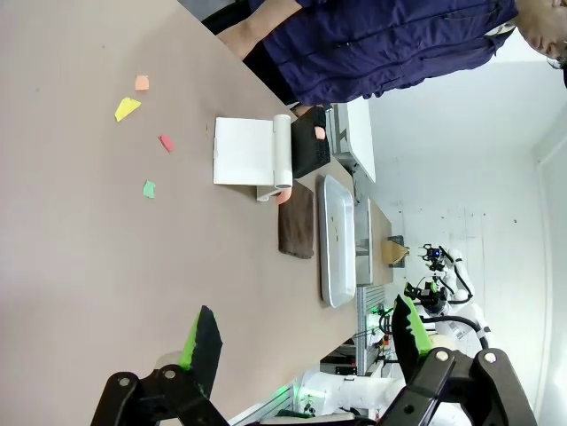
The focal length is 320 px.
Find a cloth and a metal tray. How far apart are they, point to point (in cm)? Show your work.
Cloth: at (341, 51), depth ≈ 59.8 cm
Metal tray: at (335, 199), depth ≈ 97.3 cm
Offset across the image ≈ 28.5 cm
Depth offset = 97.3 − 59.8 = 37.5 cm
Straight-line distance = √(offset across the image² + depth offset²) = √(28.5² + 37.5²) = 47.1 cm
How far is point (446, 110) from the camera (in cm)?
256.6
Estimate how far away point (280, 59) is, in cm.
64.3
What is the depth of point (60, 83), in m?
0.213
